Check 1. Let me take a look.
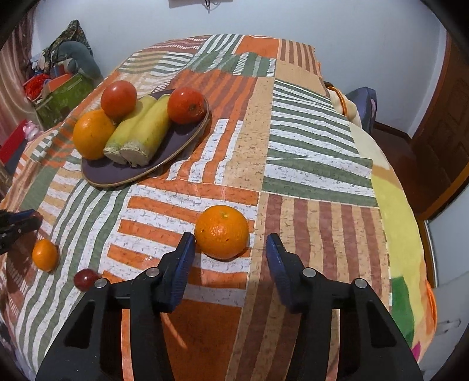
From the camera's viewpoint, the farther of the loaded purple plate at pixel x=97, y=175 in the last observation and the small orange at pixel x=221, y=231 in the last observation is the loaded purple plate.
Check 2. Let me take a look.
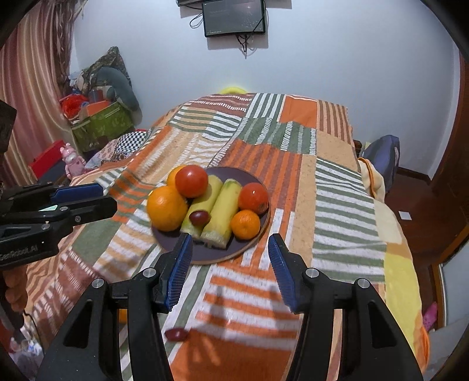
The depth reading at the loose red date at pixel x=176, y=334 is 14 centimetres.
